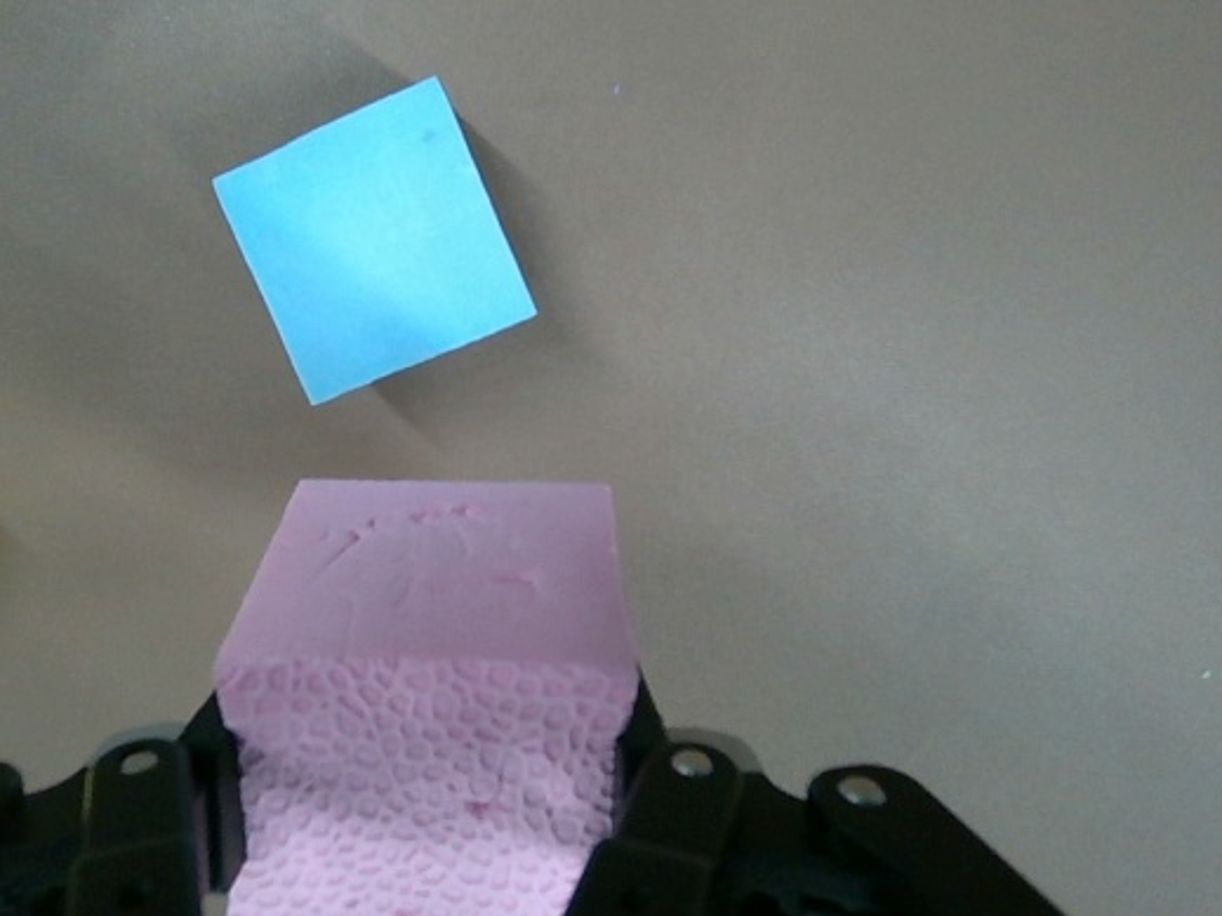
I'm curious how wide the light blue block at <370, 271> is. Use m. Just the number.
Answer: 0.059
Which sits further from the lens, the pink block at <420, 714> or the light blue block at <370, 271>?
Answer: light blue block
